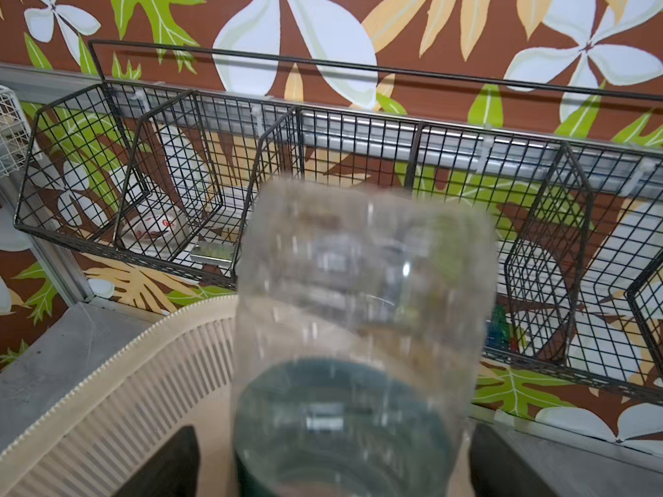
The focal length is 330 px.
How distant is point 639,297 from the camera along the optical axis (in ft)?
1.169

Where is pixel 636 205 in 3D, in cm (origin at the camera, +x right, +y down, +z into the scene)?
(27.7, -3.6, 30.4)

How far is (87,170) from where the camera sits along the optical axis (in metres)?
0.488

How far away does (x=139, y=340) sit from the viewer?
0.237m

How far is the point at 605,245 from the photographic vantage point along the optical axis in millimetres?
333

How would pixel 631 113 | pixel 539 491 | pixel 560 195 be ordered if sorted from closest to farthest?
1. pixel 539 491
2. pixel 631 113
3. pixel 560 195

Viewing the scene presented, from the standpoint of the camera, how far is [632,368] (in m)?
0.411

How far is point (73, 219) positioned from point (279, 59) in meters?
0.486

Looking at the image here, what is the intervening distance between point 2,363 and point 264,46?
0.684m

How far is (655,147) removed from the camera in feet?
0.895

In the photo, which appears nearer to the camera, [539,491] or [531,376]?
[539,491]

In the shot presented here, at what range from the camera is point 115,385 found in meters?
0.230

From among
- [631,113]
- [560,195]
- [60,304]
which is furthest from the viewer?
[60,304]

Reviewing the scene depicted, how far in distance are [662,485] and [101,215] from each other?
89.3 centimetres

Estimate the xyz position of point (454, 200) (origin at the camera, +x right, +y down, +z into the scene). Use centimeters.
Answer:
(13.0, -4.7, 35.3)

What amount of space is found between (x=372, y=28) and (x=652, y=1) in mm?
190

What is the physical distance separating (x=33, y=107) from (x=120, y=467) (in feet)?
1.313

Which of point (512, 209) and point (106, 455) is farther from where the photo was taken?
point (512, 209)

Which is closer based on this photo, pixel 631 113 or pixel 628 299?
pixel 631 113

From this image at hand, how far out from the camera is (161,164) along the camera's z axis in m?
0.438

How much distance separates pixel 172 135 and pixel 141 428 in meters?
0.300

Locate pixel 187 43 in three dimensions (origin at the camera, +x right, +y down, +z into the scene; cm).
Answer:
(-14.3, -19.1, 33.4)

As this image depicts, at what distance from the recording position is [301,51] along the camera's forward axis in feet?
1.010
